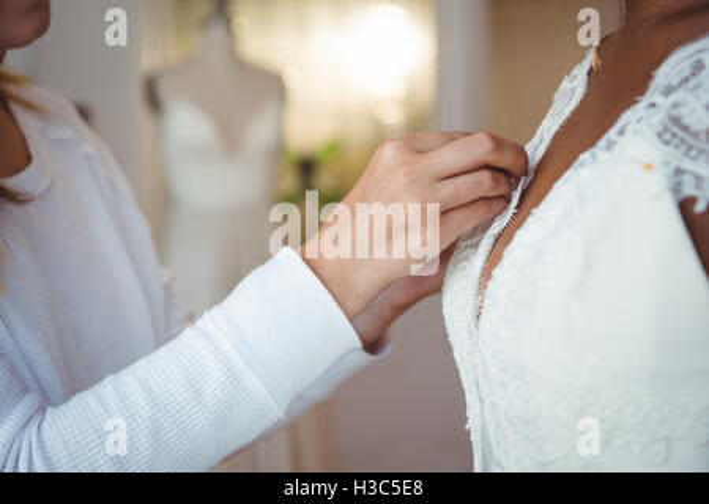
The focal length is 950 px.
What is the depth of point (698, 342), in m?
0.594
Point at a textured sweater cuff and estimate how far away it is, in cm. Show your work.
Pixel: (287, 328)
Edges: (248, 276), (333, 385)
Span in pixels = √((333 − 248)² + (385 − 276)²) = 138 px
Physical span ≈ 9.0 cm
Distance = focal length × physical span ÷ span in pixels = 950 × 9.0 ÷ 138 = 62.0 cm
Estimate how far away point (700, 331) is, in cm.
59.4
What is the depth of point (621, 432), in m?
0.601
